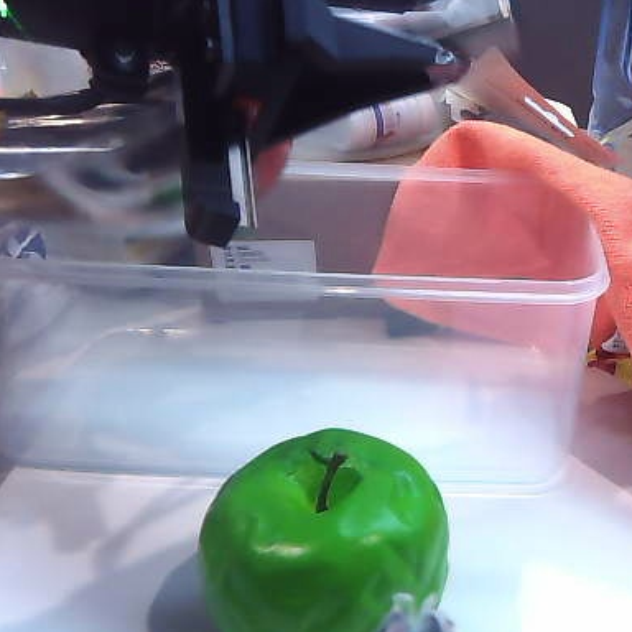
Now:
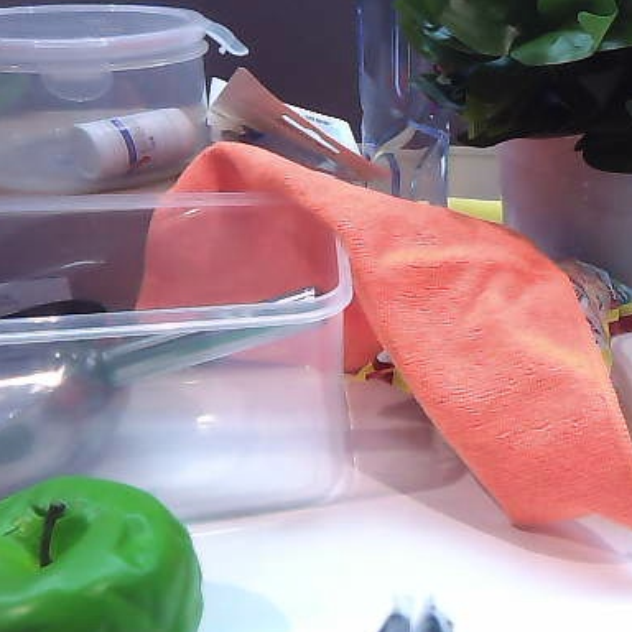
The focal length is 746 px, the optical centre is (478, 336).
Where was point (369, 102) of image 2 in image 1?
[601, 89]
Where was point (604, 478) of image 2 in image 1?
out of view
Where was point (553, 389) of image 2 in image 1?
out of view
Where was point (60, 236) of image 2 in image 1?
[313, 200]
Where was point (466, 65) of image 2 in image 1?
out of view
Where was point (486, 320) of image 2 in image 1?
out of view
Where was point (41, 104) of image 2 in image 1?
hidden
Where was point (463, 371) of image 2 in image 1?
out of view
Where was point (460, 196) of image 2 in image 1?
out of view
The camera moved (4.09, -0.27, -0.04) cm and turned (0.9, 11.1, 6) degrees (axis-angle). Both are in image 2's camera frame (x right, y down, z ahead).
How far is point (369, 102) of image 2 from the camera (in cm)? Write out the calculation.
In image 1: (601, 89)
Lens distortion: small
Corrected for the turn = (601, 89) rotated by (-0.9, -11.1, -6) degrees = (430, 100)
Disparity in x = 430 - 369 = 61 px
Pixels from centre = 430 - 478 = -48 px
Depth = (focal length · move right - pixels from centre · move ahead) / disparity = (746 · 4.09 - (-48) · (-0.04)) / 61 = (3051.14 - 1.92) / 61 = 3049.22 / 61 = 50.0 cm
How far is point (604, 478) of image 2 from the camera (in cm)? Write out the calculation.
In image 1: out of view, so can't triangulate
Depth by eye ≈ 29.8 cm
